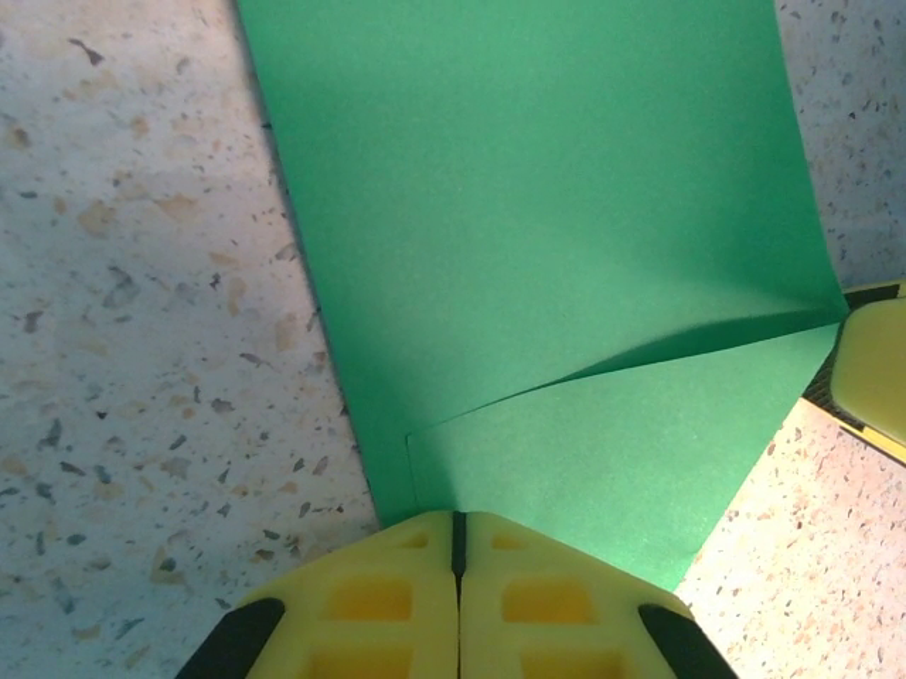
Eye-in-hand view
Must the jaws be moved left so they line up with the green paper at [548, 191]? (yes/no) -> no
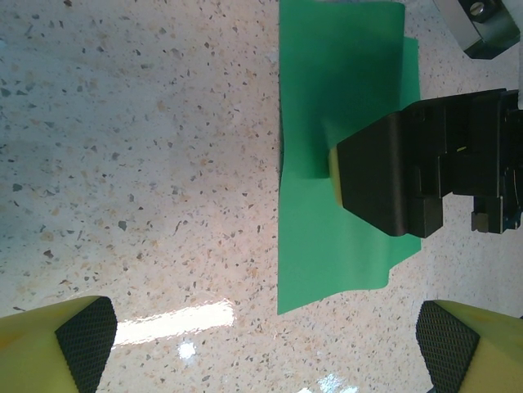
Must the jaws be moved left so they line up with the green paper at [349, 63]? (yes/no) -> no
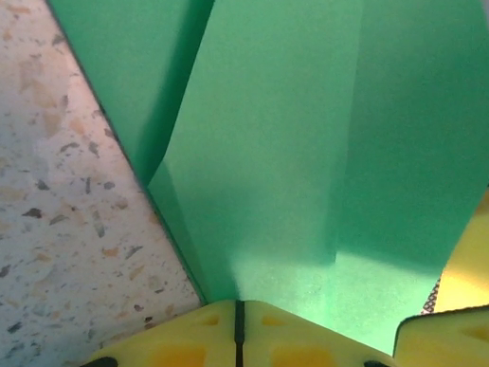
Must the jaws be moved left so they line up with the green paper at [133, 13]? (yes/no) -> yes
